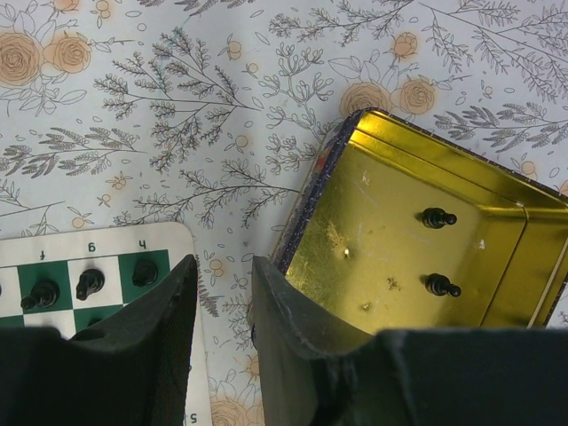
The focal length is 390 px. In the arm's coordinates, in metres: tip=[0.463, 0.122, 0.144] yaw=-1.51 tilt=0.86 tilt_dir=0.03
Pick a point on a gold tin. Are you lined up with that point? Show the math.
Gold tin: at (381, 232)
Spot straight below the gripper: (220, 239)
Offset right in the picture: about 0.121 m
Offset up in the picture: about 0.006 m
Picture right, in the arm's axes = (cos(yaw), sin(yaw)) = (cos(-1.51), sin(-1.51)) = (0.061, -0.998)
Picture up, in the arm's axes = (-sin(yaw), cos(yaw)) = (0.998, 0.061)
Move = offset right * picture right + offset up * picture up = 0.121 * (0.061, -0.998) + 0.006 * (0.998, 0.061) = (0.013, -0.120) m
New position = tip + move = (0.463, 0.122) + (0.013, -0.120) = (0.476, 0.002) m
Distance to move = sqrt(0.013^2 + (-0.120)^2) = 0.121 m
Lined up (within 0.02 m)? 0.121 >= 0.02, so no
